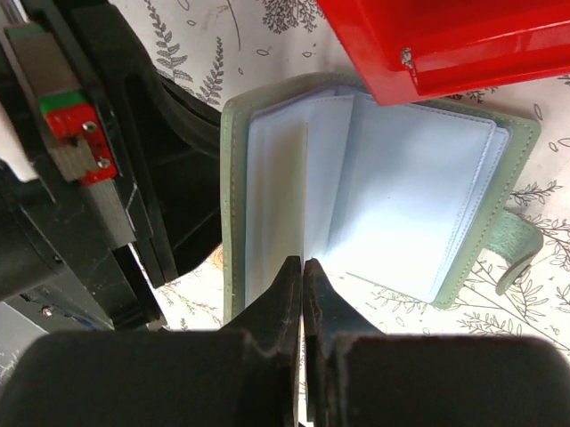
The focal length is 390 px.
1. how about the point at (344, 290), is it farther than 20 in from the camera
No.
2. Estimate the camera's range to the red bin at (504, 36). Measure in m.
Estimated at 0.100 m.
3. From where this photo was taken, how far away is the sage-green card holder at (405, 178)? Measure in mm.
About 173 mm.
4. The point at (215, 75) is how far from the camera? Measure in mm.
Around 189 mm.
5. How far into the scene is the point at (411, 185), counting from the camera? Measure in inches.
About 6.8 in.
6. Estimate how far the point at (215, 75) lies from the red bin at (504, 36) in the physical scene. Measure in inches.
Just about 5.1 in.
